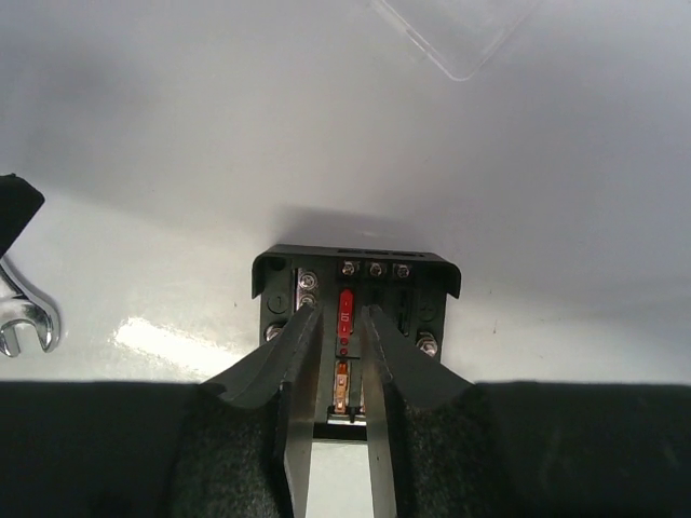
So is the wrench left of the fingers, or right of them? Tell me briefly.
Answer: Left for the wrench.
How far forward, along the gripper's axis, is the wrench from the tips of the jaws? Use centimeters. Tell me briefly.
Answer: I'd say 3 cm.
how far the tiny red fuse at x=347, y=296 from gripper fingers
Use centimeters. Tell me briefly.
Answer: 3 cm.
